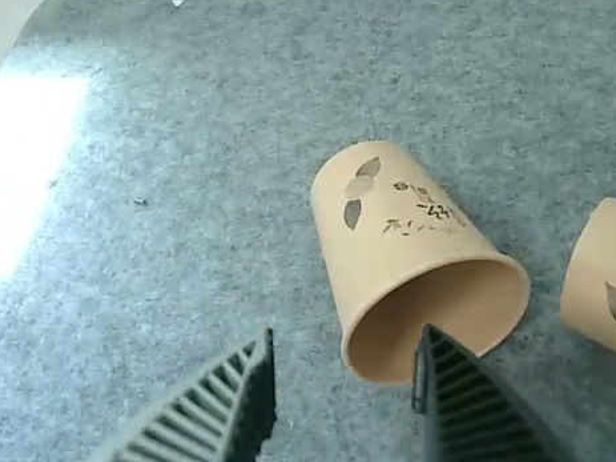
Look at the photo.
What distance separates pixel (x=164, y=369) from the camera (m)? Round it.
0.29 m
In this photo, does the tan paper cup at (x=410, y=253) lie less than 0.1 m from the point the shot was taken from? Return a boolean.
false
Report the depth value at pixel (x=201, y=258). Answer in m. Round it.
0.32 m
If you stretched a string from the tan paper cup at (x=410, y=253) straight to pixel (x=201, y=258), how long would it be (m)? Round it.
0.15 m
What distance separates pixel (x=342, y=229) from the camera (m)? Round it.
0.23 m
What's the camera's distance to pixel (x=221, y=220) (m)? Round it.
0.33 m
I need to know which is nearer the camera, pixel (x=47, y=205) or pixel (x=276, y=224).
pixel (x=276, y=224)
